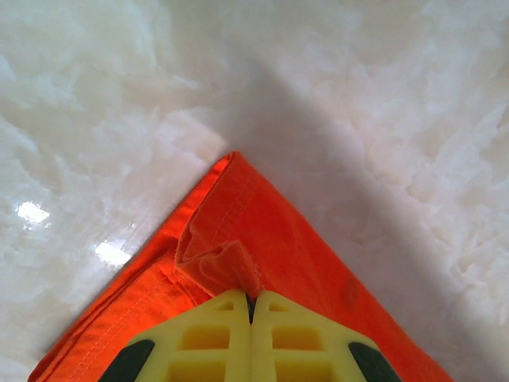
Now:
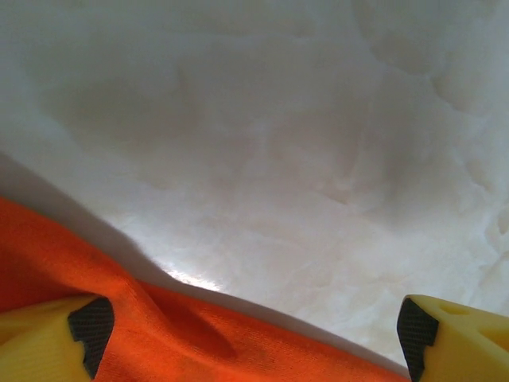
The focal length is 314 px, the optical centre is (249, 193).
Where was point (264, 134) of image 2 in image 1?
[322, 209]
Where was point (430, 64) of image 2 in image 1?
[402, 181]
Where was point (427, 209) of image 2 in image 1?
[408, 251]
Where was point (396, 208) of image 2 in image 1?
[389, 249]
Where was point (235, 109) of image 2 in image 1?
[311, 199]
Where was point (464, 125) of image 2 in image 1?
[424, 208]
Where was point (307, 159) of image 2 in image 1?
[341, 221]
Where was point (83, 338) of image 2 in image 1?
on the gripper
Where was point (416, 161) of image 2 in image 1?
[399, 225]
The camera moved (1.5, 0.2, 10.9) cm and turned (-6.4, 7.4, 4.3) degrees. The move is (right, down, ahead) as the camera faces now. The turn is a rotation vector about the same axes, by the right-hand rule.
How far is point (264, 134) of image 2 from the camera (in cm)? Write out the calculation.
In image 1: (322, 209)
Lens distortion: small
Corrected for the turn = (322, 209) rotated by (6.4, -7.4, -4.3) degrees = (280, 170)
Shift in y = 170 - 134 = 36 px
Pixels from centre = 170 - 193 = -23 px
Depth = (focal length × move down - pixels from centre × move ahead) / shift = (314 × 0.2 - (-23) × 10.9) / 36 = (62.8 - (-250.7)) / 36 = 313.5 / 36 = 8.7 cm
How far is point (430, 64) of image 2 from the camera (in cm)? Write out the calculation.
In image 1: (402, 181)
Lens distortion: small
Corrected for the turn = (402, 181) rotated by (6.4, -7.4, -4.3) degrees = (354, 138)
Shift in x = 354 - 430 = -76 px
Pixels from centre = 354 - 249 = 105 px
Depth = (focal length × move right - pixels from centre × move ahead) / shift = (314 × 1.5 - 105 × 10.9) / (-76) = (471 - 1144.5) / (-76) = -673.5 / (-76) = 8.9 cm
